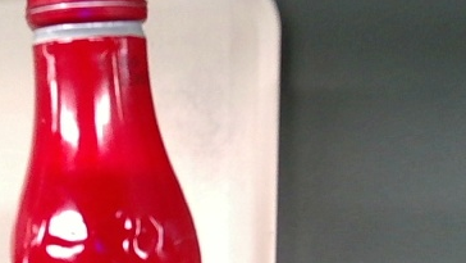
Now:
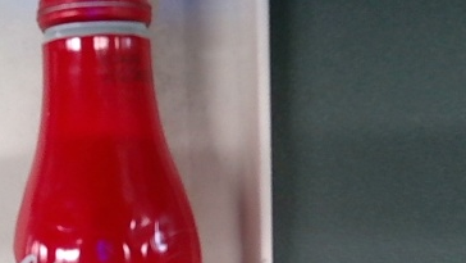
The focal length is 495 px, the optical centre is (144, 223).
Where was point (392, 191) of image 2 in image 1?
[342, 199]
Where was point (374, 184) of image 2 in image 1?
[331, 194]
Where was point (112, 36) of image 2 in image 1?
moved
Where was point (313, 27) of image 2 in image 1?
[297, 102]
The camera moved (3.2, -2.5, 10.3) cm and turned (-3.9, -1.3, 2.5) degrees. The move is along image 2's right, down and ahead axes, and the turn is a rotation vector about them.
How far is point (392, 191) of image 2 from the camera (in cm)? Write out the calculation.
Same point in image 1: (342, 199)
Lens distortion: small
Without the rotation = (342, 199) rotated by (3.9, 1.3, -2.5) degrees = (354, 156)
Disparity in x = 354 - 392 = -38 px
Pixels from centre = 354 - 144 = 210 px
Depth = (focal length * move right - pixels from centre * move ahead) / disparity = (495 * 3.2 - 210 * 10.3) / (-38) = (1584 - 2163) / (-38) = -579 / (-38) = 15.2 cm
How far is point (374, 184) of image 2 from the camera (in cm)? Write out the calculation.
Same point in image 1: (331, 194)
Lens distortion: small
Without the rotation = (331, 194) rotated by (3.9, 1.3, -2.5) degrees = (343, 151)
Disparity in y = 151 - 184 = -33 px
Pixels from centre = 151 - 223 = -72 px
Depth = (focal length * move down - pixels from centre * move ahead) / disparity = (495 * (-2.5) - (-72) * 10.3) / (-33) = (-1237.5 - (-741.6)) / (-33) = -495.9 / (-33) = 15.0 cm
